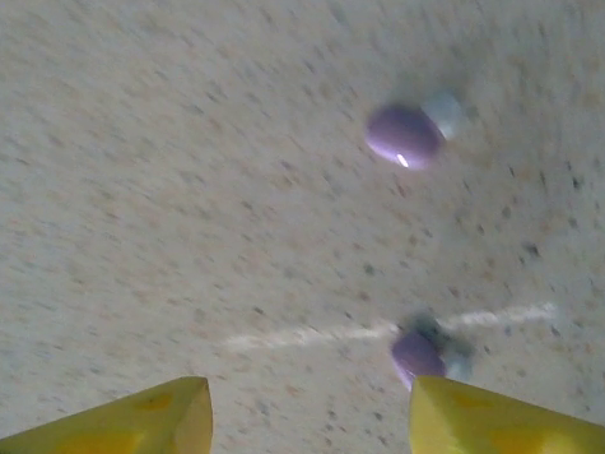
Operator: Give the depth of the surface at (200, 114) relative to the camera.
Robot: around 170 mm
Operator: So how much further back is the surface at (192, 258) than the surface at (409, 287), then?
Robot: around 26 mm
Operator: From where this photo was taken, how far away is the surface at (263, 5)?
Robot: around 152 mm
